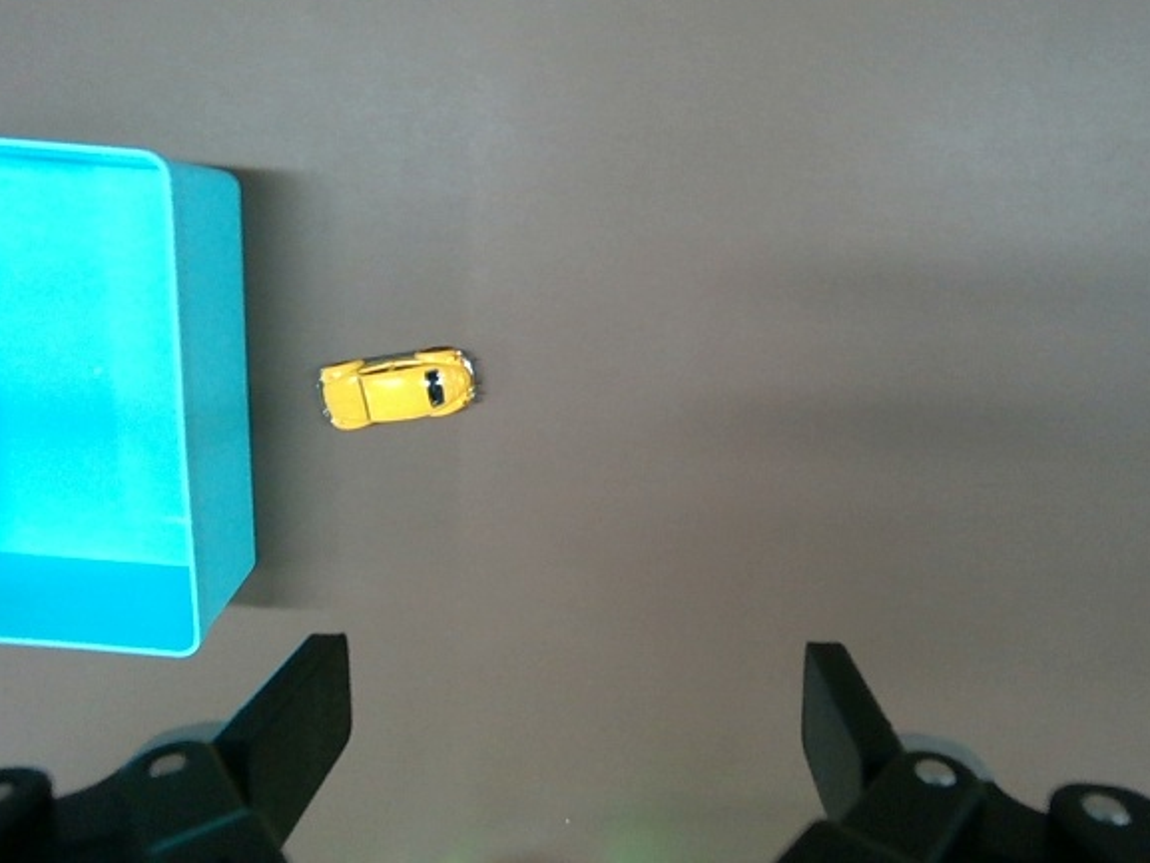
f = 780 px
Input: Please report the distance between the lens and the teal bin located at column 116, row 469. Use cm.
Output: The camera is 57.9 cm from the teal bin located at column 116, row 469.
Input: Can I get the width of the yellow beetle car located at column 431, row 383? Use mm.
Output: Approximately 45 mm.
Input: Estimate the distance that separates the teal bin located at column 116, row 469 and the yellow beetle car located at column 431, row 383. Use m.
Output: The distance is about 0.261 m.
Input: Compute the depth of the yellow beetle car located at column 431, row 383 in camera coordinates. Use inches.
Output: 21.2 in, roughly.
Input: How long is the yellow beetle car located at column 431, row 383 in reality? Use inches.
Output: Estimated 4.3 in.
